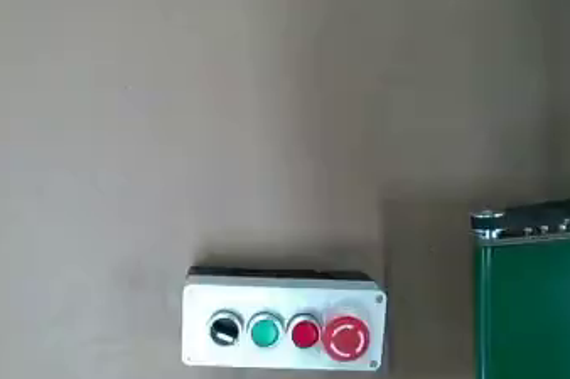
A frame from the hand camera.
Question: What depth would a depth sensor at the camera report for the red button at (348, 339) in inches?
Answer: About 20.9 in.

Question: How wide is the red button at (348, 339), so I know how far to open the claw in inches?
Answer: About 1.4 in.

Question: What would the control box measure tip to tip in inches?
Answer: About 6.7 in.

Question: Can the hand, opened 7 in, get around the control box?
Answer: Yep.

